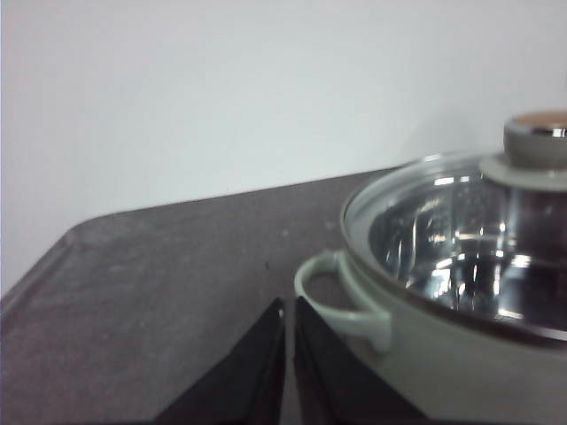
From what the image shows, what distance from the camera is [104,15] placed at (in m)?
0.62

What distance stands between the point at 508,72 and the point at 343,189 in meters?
0.37

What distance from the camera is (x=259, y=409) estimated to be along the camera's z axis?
0.246ft

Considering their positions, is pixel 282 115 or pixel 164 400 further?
pixel 282 115

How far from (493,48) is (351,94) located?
260mm

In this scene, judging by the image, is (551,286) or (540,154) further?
(551,286)

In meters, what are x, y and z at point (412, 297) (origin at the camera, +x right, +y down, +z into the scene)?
(0.055, 0.041, 0.190)

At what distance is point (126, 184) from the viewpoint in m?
0.73

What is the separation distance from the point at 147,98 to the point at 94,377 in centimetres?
46.7

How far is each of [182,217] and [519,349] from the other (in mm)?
615

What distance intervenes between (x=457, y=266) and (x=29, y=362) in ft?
1.38

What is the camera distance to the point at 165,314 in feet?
1.46

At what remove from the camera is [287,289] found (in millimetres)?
455

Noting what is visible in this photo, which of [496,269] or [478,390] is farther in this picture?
[496,269]

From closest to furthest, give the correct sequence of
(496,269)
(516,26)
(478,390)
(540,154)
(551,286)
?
(478,390), (540,154), (551,286), (496,269), (516,26)

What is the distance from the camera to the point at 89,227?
2.372 feet

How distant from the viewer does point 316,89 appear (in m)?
0.70

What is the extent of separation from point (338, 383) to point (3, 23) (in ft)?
2.51

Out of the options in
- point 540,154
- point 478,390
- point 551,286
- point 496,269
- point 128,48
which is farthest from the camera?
point 128,48

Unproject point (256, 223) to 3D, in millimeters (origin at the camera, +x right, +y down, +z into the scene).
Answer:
(-61, 18, 634)

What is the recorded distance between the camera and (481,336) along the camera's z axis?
0.550ft

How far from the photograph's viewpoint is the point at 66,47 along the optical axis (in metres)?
0.63

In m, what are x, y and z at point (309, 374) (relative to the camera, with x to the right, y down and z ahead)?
(0.003, 0.035, 0.088)
